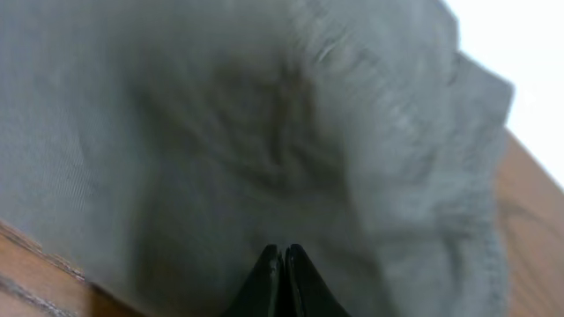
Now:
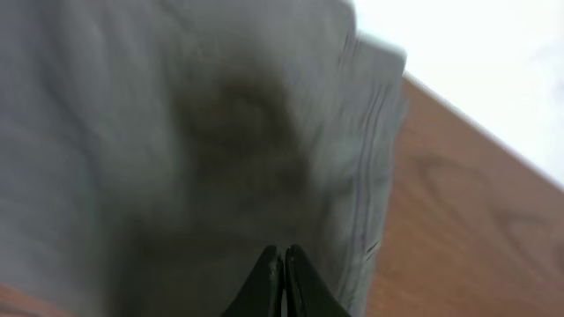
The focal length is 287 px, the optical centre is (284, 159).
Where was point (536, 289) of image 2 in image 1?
out of view
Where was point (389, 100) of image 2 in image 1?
[488, 136]
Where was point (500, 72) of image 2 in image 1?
out of view
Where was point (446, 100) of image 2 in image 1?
[527, 145]
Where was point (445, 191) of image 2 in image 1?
[522, 245]
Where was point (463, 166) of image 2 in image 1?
[539, 220]
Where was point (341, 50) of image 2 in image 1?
[449, 72]
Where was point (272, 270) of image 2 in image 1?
on the gripper
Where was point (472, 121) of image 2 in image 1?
[551, 171]
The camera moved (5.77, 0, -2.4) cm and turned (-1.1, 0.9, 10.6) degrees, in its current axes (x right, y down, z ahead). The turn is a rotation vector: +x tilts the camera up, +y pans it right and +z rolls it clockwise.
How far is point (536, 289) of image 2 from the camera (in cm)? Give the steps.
Same point in image 1: out of view, so can't triangulate
Estimated depth: about 28.2 cm
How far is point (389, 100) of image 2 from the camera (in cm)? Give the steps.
Same point in image 1: (488, 136)
Lens distortion: small
Corrected for the turn = (488, 136) rotated by (1.1, -0.9, -10.6) degrees = (474, 94)
Parallax in x = 474 - 389 = 85 px
Pixels from centre = 474 - 284 = 190 px
Depth = (focal length * move right - pixels from centre * move ahead) / parallax = (287 * 5.77 - 190 * (-2.4)) / 85 = (1655.99 - (-456)) / 85 = 2111.99 / 85 = 24.8 cm
